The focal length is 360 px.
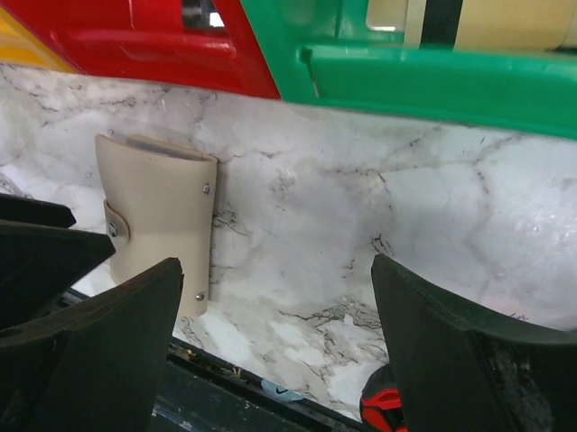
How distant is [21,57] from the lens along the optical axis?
7.71 inches

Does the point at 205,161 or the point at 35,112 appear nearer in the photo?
the point at 205,161

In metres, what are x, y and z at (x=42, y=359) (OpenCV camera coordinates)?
(-0.045, 0.027, 0.065)

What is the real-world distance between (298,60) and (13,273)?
150mm

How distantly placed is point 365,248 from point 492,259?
2.31 inches

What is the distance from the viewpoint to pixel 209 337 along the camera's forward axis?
0.257 metres

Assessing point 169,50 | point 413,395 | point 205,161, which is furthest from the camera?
point 205,161

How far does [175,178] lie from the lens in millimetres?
195

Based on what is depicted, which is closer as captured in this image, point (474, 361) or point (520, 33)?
point (474, 361)

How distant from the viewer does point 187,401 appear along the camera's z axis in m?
0.298

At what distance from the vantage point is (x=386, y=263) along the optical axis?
0.131 metres

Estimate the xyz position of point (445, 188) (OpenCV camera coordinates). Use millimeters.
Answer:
(71, -13, 159)

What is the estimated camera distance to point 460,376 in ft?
0.237

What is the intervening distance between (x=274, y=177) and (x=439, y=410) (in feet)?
0.447

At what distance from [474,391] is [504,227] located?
0.356 ft

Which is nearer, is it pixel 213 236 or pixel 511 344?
pixel 511 344

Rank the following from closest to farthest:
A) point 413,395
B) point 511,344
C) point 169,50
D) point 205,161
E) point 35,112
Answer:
1. point 511,344
2. point 413,395
3. point 169,50
4. point 205,161
5. point 35,112

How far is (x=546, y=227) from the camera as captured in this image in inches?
5.77

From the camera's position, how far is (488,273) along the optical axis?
162 mm

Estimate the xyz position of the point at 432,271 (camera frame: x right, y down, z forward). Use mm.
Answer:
(70, 27, 173)

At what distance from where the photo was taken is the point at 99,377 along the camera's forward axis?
0.274ft

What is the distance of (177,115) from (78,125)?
9.0cm

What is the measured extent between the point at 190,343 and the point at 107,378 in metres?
0.190
